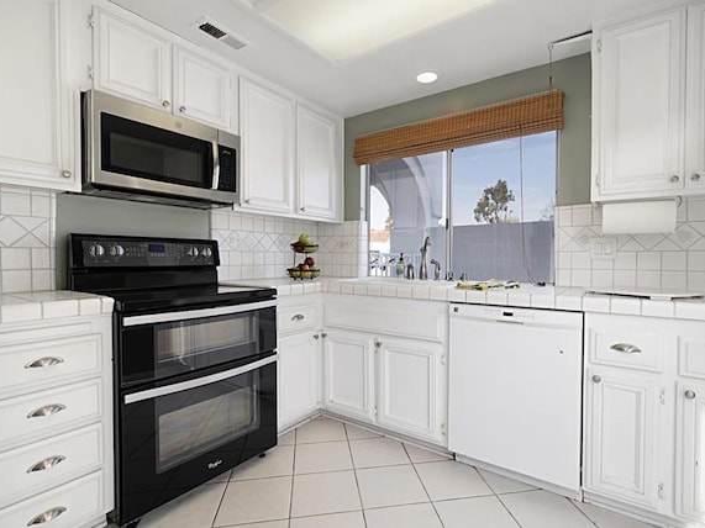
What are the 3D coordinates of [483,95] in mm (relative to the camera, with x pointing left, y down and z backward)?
(-899, -1154, -2578)

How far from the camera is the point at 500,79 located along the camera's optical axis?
8.21 ft

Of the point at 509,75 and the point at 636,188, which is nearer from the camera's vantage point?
the point at 636,188

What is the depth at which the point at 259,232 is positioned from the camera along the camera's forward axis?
9.81ft

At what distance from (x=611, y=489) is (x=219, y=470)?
72.2 inches

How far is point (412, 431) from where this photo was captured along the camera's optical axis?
2.29 m

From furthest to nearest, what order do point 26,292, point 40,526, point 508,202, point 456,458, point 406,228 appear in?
point 406,228
point 508,202
point 456,458
point 26,292
point 40,526

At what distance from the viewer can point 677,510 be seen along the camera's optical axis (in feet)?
4.99

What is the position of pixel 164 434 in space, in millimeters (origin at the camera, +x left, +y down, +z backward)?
(821, 750, -1712)

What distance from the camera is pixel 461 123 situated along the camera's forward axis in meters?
2.62

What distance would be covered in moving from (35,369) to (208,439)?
795mm

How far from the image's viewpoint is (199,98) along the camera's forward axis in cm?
224

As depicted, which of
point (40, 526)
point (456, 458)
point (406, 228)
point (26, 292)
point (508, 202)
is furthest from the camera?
point (406, 228)

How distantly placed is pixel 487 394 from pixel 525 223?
120 centimetres

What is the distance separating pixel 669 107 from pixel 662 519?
1847 millimetres

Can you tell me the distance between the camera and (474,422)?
2.03m

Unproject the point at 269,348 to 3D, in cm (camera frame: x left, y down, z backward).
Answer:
(47, 48, -221)

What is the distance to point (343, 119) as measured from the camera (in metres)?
3.31

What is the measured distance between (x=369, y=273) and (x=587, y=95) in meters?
2.01

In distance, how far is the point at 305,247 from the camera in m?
3.05

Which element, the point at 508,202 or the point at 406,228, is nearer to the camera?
the point at 508,202

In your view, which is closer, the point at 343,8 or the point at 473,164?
the point at 343,8

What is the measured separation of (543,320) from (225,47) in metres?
2.27
